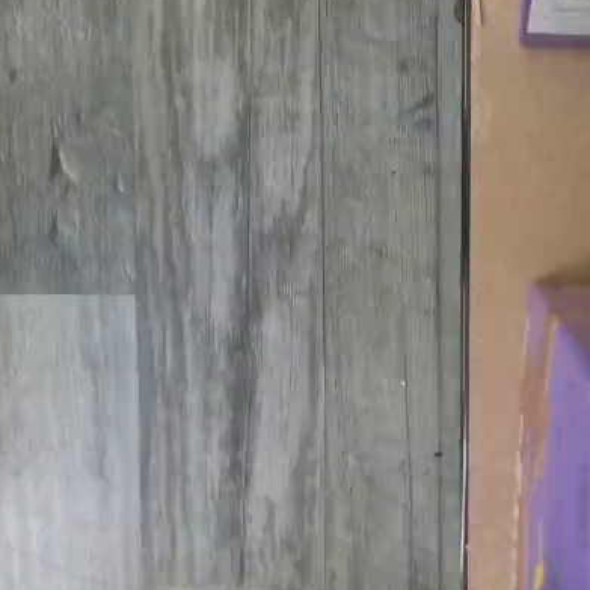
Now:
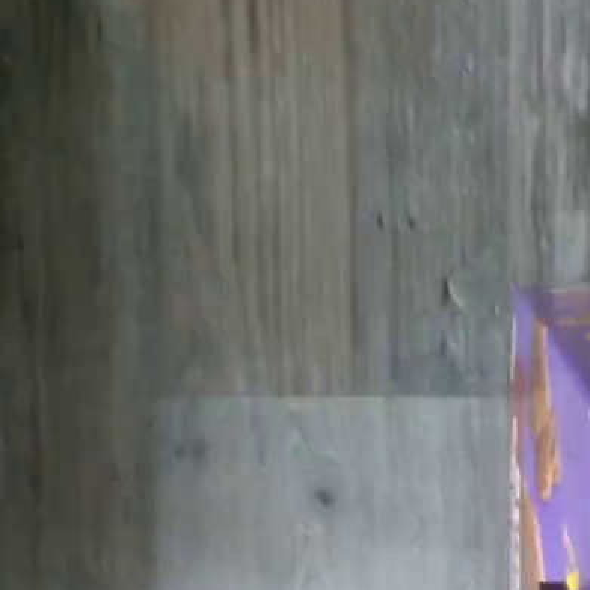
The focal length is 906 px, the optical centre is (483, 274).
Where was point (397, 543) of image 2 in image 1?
[2, 476]
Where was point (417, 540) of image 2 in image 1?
[26, 472]
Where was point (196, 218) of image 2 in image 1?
out of view
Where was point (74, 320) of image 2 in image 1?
out of view
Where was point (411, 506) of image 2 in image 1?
[18, 430]
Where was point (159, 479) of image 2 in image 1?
out of view
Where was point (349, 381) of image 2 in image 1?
out of view
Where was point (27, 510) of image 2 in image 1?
out of view
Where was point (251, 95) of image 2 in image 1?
out of view
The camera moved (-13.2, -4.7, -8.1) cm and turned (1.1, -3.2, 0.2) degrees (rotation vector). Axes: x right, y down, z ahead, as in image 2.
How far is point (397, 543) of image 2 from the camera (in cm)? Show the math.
In image 1: (2, 476)
Lens distortion: small
With the camera's turn undone = (2, 476) rotated by (-1.1, 3.2, -0.2) degrees = (64, 490)
Shift in x = 64 - 397 = -333 px
Pixels from centre = 64 - 483 = -419 px
Depth = (focal length · move right - pixels from centre · move ahead) / shift = (906 · (-13.2) - (-419) · (-8.1)) / (-333) = (-11959.2 - 3393.9) / (-333) = -15353.1 / (-333) = 46.1 cm
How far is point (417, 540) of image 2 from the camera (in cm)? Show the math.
In image 1: (26, 472)
Lens distortion: small
With the camera's turn undone = (26, 472) rotated by (-1.1, 3.2, -0.2) degrees = (87, 486)
Shift in x = 87 - 417 = -330 px
Pixels from centre = 87 - 483 = -396 px
Depth = (focal length · move right - pixels from centre · move ahead) / shift = (906 · (-13.2) - (-396) · (-8.1)) / (-330) = (-11959.2 - 3207.6) / (-330) = -15166.8 / (-330) = 46.0 cm
